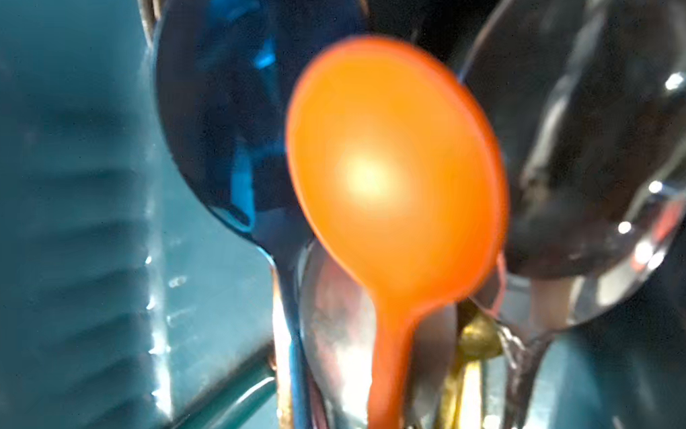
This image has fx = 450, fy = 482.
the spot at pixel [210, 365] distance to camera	15.7 centimeters.
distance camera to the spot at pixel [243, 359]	15.1 centimeters.
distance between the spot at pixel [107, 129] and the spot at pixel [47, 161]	1.8 centimeters.
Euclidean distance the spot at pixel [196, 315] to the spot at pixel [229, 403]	3.0 centimeters.
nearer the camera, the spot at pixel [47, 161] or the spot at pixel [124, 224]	The spot at pixel [47, 161].
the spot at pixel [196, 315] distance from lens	15.5 centimeters.
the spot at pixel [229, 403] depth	14.7 centimeters.
